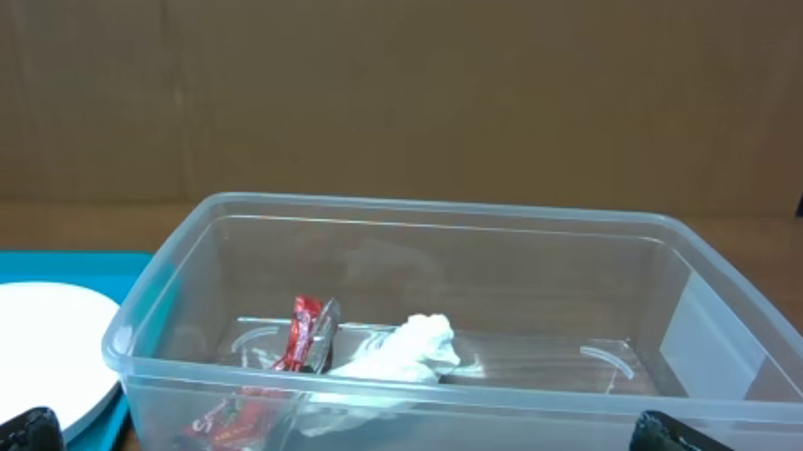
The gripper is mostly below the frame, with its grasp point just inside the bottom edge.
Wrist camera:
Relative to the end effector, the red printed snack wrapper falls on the left.
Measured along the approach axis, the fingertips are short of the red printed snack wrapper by 13.3 centimetres.
